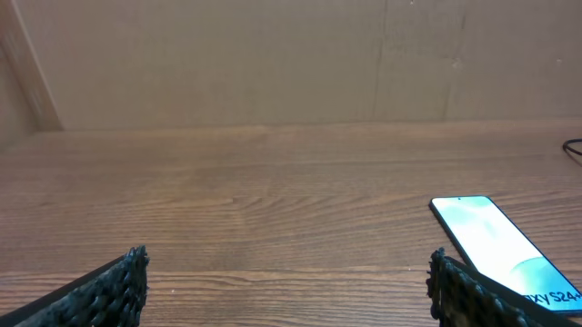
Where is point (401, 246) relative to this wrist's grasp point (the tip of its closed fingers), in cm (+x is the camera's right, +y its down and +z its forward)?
(12.0, 5.6, 22.5)

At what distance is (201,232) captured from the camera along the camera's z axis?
0.352 m

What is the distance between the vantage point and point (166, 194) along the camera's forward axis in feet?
1.376

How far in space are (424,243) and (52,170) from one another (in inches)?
22.85

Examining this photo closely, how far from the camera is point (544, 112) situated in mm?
608

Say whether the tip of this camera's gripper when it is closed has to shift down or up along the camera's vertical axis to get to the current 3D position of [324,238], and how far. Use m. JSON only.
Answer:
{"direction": "down", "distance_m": 0.051}

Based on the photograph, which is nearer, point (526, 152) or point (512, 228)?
point (512, 228)

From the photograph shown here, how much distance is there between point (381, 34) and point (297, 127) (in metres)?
0.233

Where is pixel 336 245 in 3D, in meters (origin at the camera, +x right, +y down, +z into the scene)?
(0.049, 0.090, 0.325)

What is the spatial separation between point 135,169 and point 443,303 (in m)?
0.499

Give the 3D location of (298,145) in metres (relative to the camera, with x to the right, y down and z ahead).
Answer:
(0.013, -0.033, 0.537)

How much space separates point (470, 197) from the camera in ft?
1.227

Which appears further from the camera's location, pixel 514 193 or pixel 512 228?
pixel 514 193

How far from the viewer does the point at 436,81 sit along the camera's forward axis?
57.9cm

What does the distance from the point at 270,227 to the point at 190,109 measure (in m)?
0.372

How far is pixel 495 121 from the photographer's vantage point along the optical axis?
1.976 ft

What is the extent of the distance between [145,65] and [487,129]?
26.64 inches

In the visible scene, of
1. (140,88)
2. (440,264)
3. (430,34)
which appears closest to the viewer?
(440,264)

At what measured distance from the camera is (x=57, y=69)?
22.69 inches

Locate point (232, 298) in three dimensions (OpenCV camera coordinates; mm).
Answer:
(-55, 125, 273)

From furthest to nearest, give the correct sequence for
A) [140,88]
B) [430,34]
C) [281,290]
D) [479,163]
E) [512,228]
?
[140,88], [430,34], [479,163], [512,228], [281,290]

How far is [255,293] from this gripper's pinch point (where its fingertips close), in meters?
0.205

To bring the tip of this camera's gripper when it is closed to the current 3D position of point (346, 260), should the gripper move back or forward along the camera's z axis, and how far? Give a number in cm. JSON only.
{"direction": "forward", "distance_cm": 21.2}

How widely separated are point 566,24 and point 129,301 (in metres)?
0.759

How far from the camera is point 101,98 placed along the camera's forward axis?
60.4cm

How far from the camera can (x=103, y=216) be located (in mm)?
383

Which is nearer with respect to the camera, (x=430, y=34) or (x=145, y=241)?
(x=145, y=241)
